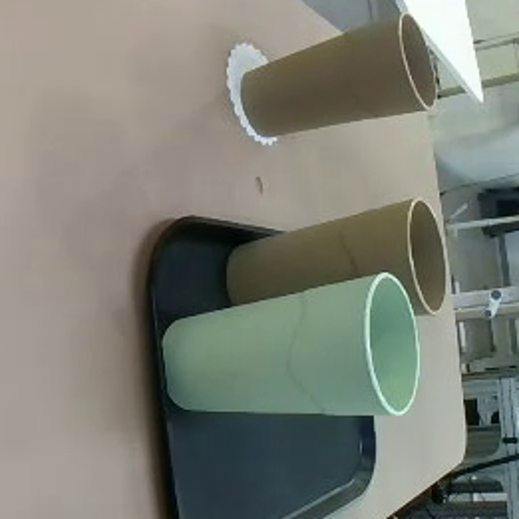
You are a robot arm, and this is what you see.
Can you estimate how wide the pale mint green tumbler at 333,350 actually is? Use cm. Edge to edge, the pale mint green tumbler at 333,350 spans 7.3 centimeters.
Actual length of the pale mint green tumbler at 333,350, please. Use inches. Tip to tip, the pale mint green tumbler at 333,350 measures about 6.7 inches.
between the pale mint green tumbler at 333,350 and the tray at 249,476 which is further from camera Of the pale mint green tumbler at 333,350 and the tray at 249,476, the one farther from the camera is the tray.
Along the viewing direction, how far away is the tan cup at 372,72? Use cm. Relative to the camera, the tan cup at 372,72 sits at a depth of 54.3 centimeters.
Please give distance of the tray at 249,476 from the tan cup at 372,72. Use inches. The 3D distance between the tray at 249,476 and the tan cup at 372,72 comes to 13.2 inches.
